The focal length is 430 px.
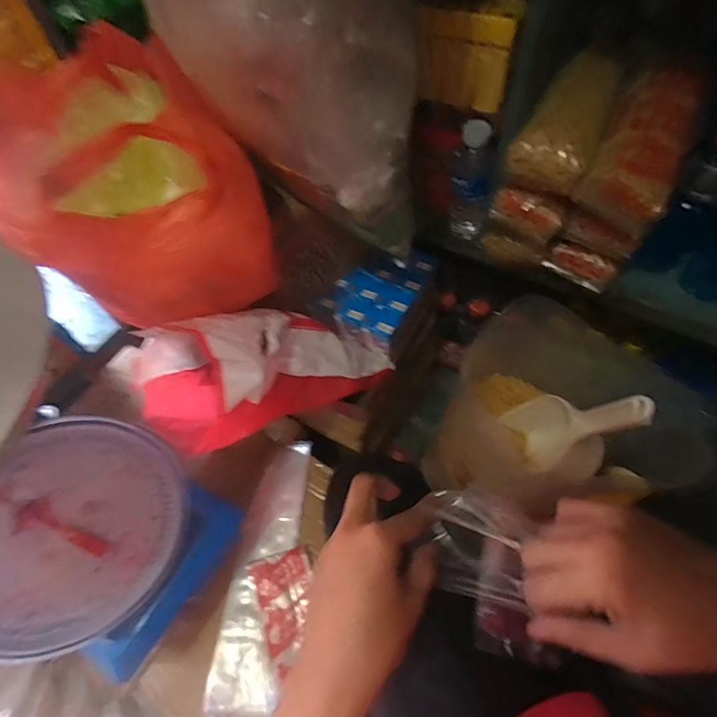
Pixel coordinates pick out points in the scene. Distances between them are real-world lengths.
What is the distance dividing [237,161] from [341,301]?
0.30m

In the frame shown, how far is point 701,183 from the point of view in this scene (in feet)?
1.59

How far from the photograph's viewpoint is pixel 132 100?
13.71 inches

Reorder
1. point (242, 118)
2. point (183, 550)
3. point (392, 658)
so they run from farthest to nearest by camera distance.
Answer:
point (183, 550) → point (242, 118) → point (392, 658)

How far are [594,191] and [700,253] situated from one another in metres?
0.20

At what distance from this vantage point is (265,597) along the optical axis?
567 millimetres

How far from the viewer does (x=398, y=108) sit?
38.4cm

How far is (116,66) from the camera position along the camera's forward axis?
359 millimetres

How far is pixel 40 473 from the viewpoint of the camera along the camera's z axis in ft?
1.29

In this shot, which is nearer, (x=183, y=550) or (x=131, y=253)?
(x=131, y=253)

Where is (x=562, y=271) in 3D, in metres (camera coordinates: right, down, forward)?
(0.273, -0.117, 0.571)

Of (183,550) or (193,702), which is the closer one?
(183,550)

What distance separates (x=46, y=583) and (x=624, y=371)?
86.3 centimetres

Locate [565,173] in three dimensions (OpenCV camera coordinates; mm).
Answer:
(225, -201, 463)

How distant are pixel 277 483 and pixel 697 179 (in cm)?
66.6

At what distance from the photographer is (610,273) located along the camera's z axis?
551 mm

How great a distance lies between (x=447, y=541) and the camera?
1.075 feet

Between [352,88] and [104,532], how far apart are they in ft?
1.56

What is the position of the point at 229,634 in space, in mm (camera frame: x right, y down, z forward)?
(-166, 356, 549)

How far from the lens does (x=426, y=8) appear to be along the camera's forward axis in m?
0.47

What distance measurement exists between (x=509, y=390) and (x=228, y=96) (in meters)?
0.46

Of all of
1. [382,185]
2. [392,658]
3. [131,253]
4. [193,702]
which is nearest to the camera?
[392,658]
